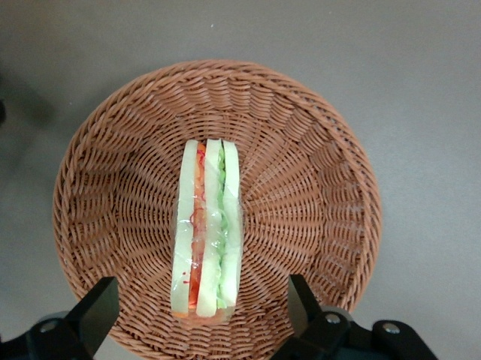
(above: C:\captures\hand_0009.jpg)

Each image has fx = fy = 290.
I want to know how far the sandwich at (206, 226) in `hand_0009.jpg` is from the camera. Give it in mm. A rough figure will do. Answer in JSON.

{"result_mm": 217}

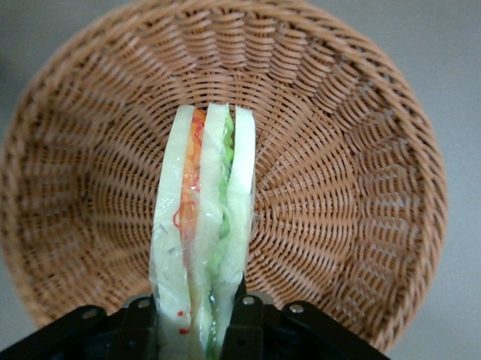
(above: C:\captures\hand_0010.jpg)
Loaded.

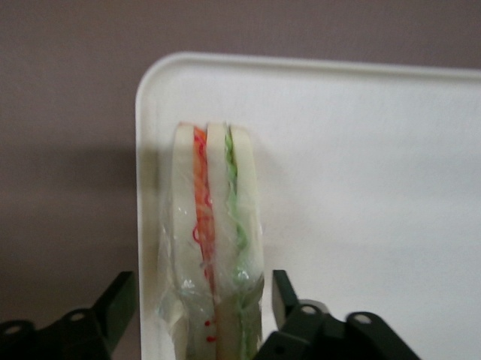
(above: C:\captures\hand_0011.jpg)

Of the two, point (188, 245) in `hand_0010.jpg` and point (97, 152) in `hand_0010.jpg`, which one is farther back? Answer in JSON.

{"result": "point (97, 152) in `hand_0010.jpg`"}

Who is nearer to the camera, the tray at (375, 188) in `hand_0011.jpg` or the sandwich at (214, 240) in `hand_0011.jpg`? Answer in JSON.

{"result": "sandwich"}

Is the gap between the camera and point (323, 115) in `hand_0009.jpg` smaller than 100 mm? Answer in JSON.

{"result": false}

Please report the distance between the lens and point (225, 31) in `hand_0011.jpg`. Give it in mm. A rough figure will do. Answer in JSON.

{"result_mm": 193}

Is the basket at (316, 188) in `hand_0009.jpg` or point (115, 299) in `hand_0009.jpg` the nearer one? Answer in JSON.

{"result": "point (115, 299) in `hand_0009.jpg`"}

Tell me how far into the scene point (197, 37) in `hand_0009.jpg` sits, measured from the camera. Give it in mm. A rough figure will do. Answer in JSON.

{"result_mm": 286}

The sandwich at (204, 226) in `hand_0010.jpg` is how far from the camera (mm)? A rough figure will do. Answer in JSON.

{"result_mm": 129}

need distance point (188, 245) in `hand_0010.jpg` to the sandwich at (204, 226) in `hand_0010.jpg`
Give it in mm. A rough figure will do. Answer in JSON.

{"result_mm": 11}

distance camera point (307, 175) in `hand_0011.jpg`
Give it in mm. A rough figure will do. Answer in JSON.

{"result_mm": 211}

